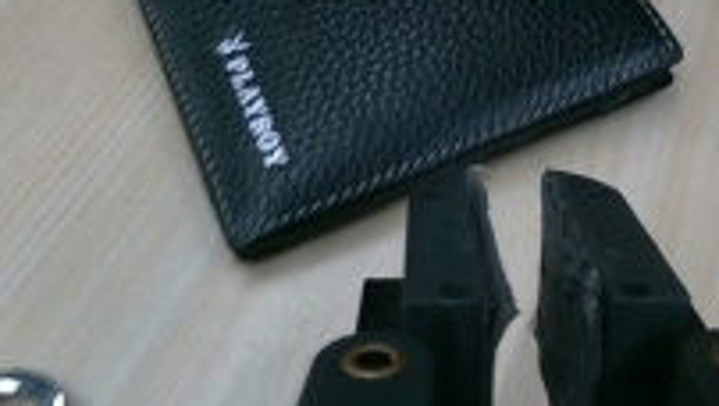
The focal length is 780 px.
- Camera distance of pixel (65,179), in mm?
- 163 millimeters
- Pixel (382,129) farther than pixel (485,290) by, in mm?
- 73 millimeters
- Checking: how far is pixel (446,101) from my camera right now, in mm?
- 151 millimeters
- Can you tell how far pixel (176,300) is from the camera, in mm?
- 147 millimeters
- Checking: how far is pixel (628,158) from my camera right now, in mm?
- 156 millimeters
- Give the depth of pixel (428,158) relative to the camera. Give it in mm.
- 146 millimeters
